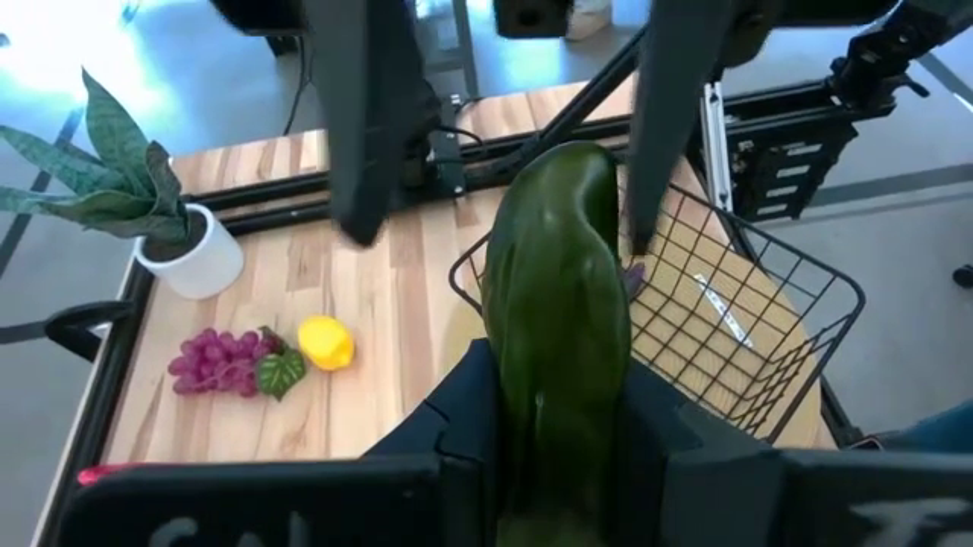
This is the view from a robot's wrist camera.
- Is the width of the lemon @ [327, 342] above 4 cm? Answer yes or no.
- Yes.
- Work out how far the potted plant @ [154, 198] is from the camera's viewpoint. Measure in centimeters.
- 50.8 cm.
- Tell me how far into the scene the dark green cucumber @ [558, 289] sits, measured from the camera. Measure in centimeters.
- 7.8 cm.
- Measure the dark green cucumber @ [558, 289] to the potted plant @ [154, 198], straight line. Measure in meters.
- 0.568 m.
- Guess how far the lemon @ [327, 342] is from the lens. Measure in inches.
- 20.3 in.
